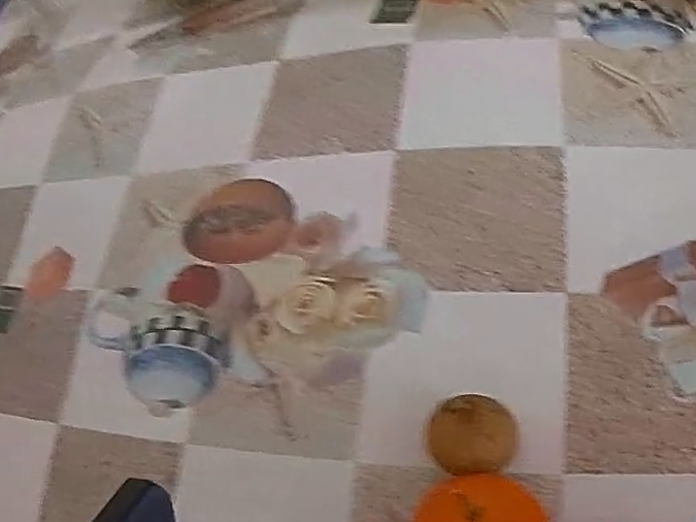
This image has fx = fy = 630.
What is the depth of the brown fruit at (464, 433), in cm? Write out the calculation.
Actual size ≈ 2.6 cm
Edges: (427, 433), (518, 433)
Size in pixels = 518 - 427 = 91 px
Distance from the camera = focal length × actual size / size in pixels = 630 × 2.6 / 91 = 18.0 cm
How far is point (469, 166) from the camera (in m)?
0.241
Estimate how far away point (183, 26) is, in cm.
32.6
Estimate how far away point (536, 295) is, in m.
0.215
